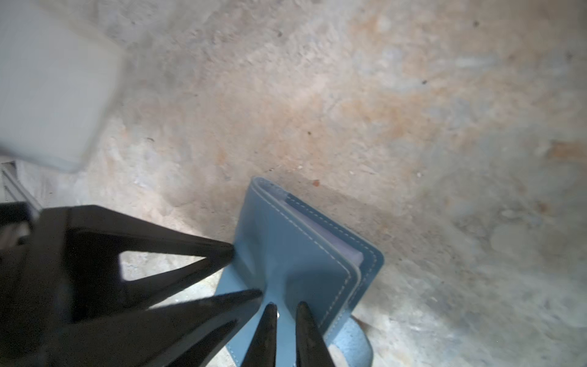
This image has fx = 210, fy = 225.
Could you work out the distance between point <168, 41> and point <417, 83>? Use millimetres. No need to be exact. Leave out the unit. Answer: 160
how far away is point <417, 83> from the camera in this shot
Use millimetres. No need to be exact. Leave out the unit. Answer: 85
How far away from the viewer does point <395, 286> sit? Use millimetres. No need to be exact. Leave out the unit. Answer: 102
